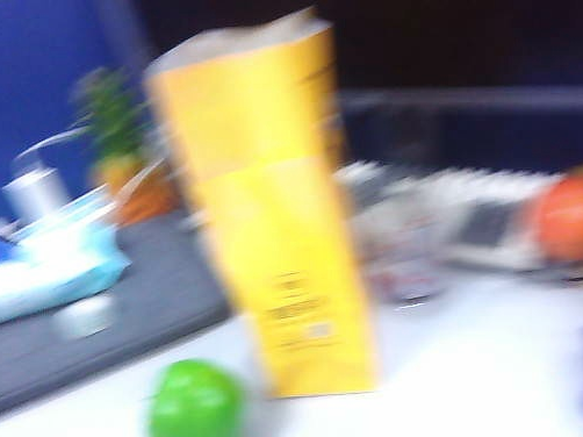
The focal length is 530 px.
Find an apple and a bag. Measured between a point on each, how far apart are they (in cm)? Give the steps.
Apple: pixel (195, 409), depth ~ 38.0 cm
Bag: pixel (268, 209), depth ~ 35.9 cm
Offset in the image plane ~ 15.1 cm
Depth offset = 38.0 - 35.9 = 2.1 cm
Distance = sqrt(offset in the image plane**2 + depth offset**2) = sqrt(15.1**2 + 2.1**2) = 15.2 cm
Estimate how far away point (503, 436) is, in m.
0.40
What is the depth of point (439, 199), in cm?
61.9
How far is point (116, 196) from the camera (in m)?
0.76
